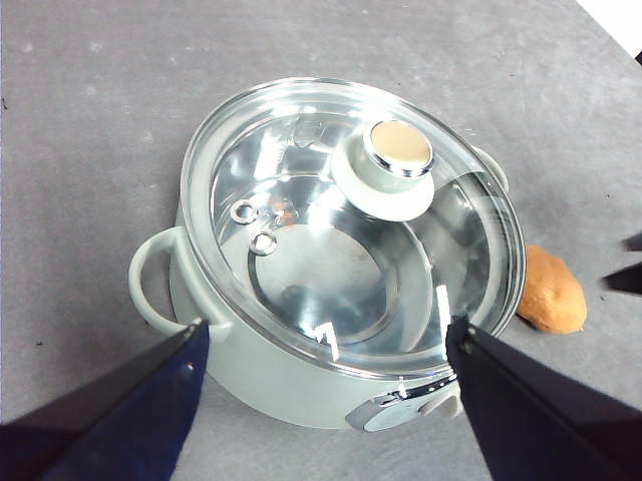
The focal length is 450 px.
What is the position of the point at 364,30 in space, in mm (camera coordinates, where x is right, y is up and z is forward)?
(54, 313, 680)

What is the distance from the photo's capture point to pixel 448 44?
2.390 ft

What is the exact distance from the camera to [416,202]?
0.281 meters

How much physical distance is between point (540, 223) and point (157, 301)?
44.8cm

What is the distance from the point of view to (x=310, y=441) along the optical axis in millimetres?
353

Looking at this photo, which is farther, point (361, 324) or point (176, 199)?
point (176, 199)

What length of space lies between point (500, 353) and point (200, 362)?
75mm

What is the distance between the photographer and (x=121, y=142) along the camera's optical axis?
44.9 cm

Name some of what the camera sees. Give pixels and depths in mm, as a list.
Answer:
- pot (270, 381): 275 mm

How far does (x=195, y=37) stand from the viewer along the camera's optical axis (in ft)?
1.837

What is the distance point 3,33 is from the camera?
482 millimetres

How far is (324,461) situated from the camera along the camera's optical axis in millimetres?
349

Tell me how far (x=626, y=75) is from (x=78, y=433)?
104.7cm

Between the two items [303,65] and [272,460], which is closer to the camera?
[272,460]

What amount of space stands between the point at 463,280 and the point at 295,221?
0.158m

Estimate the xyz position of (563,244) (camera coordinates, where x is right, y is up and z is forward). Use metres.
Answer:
(0.285, -0.004, 0.556)

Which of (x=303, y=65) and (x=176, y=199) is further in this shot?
(x=303, y=65)

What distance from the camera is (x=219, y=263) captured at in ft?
0.844
